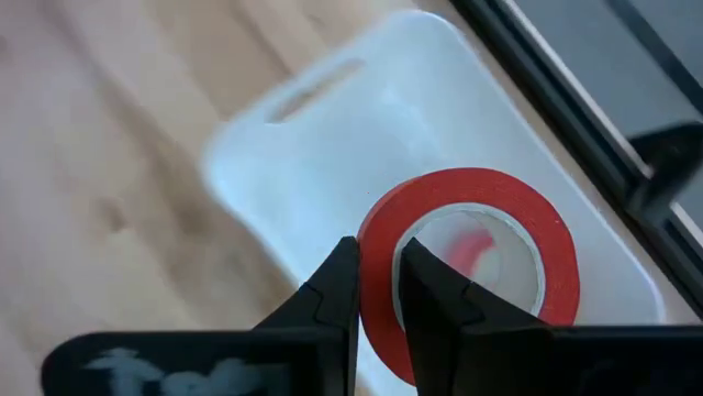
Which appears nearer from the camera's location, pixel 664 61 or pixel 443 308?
pixel 443 308

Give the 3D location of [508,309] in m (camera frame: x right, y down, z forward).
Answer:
(0.028, 0.020, 0.064)

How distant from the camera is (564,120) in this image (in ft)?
0.81

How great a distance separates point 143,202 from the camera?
0.23m

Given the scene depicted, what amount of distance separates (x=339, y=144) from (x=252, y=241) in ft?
0.28

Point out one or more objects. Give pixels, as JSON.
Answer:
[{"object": "red tape roll", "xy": [470, 259]}]

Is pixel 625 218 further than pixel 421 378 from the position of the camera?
Yes

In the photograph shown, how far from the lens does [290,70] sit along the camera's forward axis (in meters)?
0.25

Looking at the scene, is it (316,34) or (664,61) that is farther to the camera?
(664,61)

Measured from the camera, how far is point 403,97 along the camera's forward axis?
254mm

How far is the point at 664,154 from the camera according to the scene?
0.775ft

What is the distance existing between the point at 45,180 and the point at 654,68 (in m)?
1.01

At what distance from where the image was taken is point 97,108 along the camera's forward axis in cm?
23.6

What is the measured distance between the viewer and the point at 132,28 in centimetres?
24.6

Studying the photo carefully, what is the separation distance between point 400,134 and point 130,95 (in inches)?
7.28

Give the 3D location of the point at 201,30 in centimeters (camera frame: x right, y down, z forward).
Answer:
(-10.5, -11.6, 24.9)

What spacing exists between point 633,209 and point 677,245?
0.130 feet

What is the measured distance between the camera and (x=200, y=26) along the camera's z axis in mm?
250
